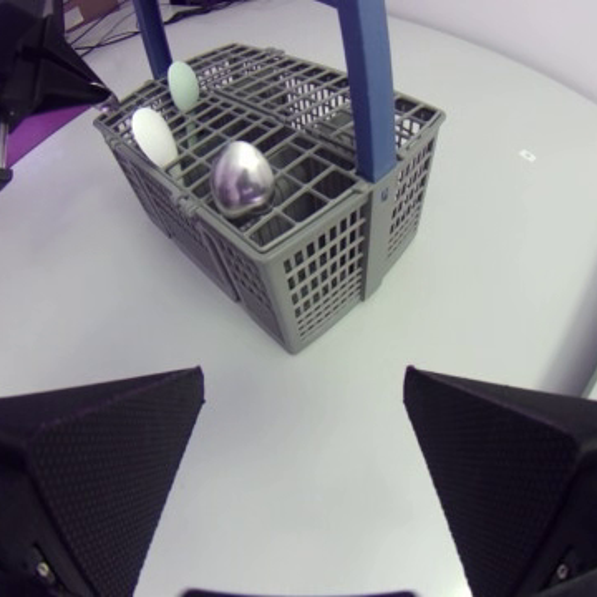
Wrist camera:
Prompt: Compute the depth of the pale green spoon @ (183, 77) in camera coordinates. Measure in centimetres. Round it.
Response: about 21 centimetres

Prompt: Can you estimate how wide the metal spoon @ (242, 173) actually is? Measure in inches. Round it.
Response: about 1 inch

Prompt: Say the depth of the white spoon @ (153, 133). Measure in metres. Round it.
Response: about 0.18 metres

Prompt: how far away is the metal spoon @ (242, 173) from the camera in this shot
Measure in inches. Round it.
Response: about 6 inches

